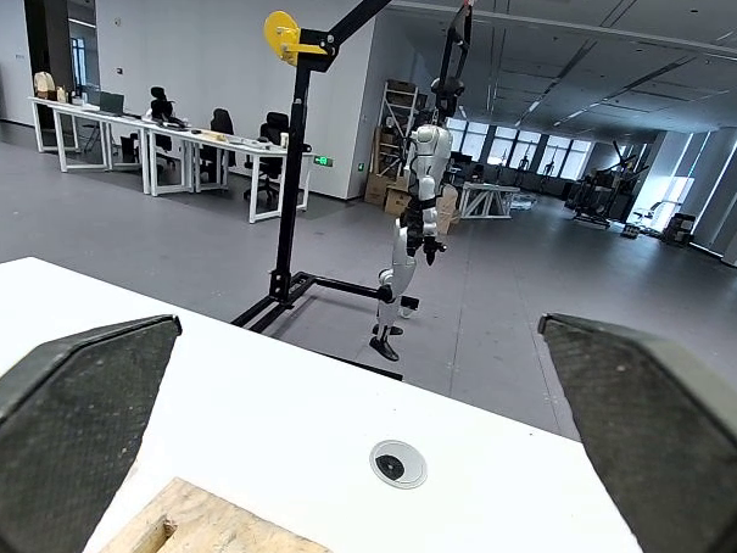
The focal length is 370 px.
- How far into the scene is pixel (602, 366), counting from the camera?
- 72 millimetres
- How far from the camera would you say pixel (507, 543) is?
- 296 millimetres
- Could you estimate how far pixel (591, 392) is from the camera?
- 75 millimetres
- Who's closer to the camera, pixel (119, 396) or pixel (483, 428)?
- pixel (119, 396)
